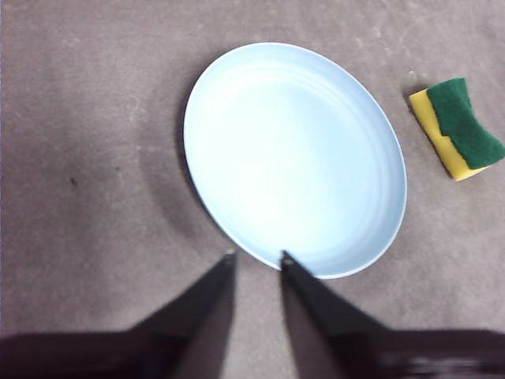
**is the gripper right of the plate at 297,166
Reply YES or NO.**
NO

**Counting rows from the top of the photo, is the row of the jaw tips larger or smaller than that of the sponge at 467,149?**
larger

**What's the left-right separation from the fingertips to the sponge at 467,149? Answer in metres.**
0.22 m to the right

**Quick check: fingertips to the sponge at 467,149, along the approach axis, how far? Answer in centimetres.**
25 cm

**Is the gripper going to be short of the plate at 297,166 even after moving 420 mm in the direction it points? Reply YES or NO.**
NO

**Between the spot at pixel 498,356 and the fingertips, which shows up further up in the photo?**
the fingertips

